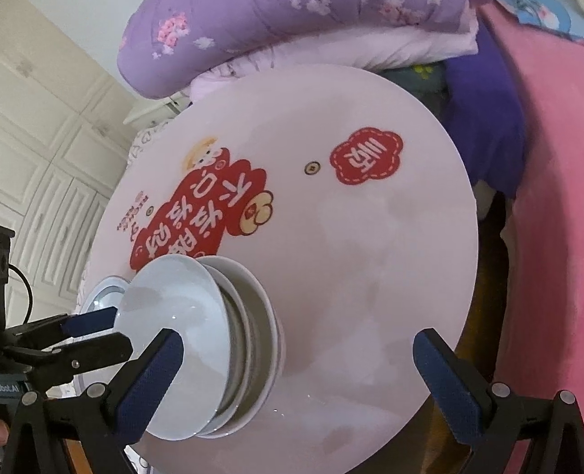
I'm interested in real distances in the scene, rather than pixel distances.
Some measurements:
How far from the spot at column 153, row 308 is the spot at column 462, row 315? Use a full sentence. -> The actual distance between the spot at column 462, row 315 and the spot at column 153, row 308 is close to 7.8 inches.
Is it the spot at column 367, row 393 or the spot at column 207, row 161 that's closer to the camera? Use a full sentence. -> In the depth comparison of the spot at column 367, row 393 and the spot at column 207, row 161, the closer one is the spot at column 367, row 393.
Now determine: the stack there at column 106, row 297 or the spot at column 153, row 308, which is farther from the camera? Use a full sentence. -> Of the stack there at column 106, row 297 and the spot at column 153, row 308, the more distant from the viewpoint is the stack there at column 106, row 297.
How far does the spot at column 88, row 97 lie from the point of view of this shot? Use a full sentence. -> In this image, the depth of the spot at column 88, row 97 is roughly 50.8 inches.
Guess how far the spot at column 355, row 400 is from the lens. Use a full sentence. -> Looking through the camera, the spot at column 355, row 400 is about 6.3 inches away.
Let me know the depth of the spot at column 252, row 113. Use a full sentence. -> From where the picture was taken, the spot at column 252, row 113 is about 13.5 inches away.
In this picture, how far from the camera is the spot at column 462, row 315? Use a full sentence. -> Measured from the camera, the spot at column 462, row 315 is 6.0 inches away.
